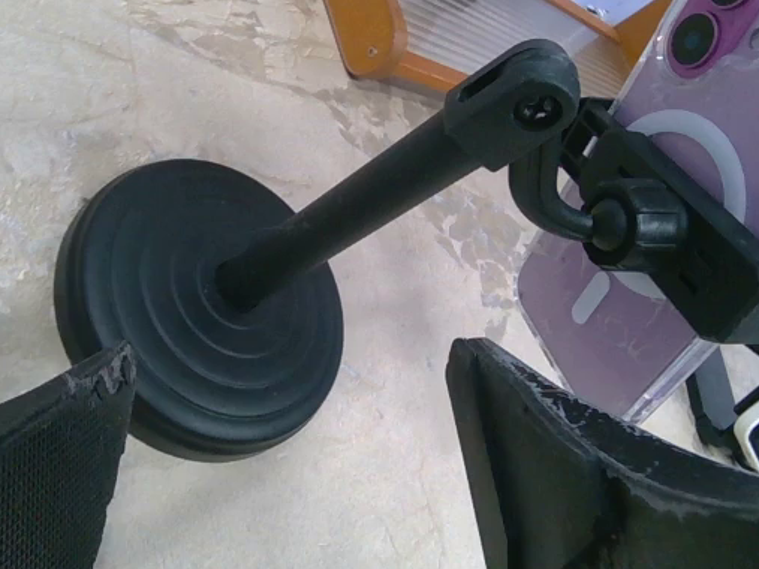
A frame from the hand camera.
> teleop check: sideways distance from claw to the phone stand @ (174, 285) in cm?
left by 4.7 cm
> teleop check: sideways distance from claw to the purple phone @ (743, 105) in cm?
right by 11.4 cm
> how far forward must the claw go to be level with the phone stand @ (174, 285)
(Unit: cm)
~5.2 cm
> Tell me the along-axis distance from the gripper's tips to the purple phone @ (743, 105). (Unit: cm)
~5.8 cm
